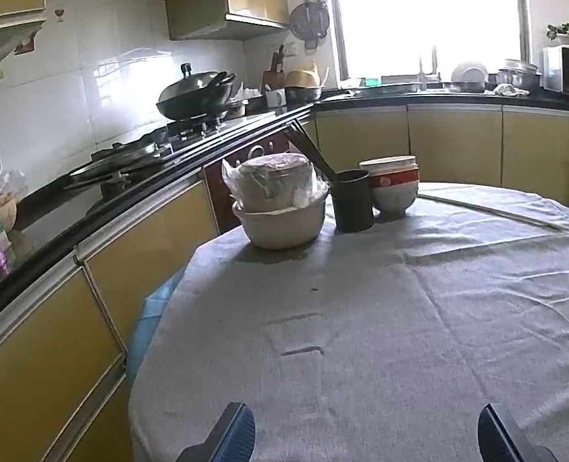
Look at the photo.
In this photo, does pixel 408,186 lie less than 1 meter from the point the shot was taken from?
yes
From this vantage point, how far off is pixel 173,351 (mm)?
486 millimeters or so.
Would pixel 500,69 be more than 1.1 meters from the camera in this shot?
yes
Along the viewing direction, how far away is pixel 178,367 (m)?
It's 0.454 meters away.
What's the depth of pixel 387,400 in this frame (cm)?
Estimated at 34.1 centimeters.
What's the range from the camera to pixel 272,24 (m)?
About 1.944 meters.
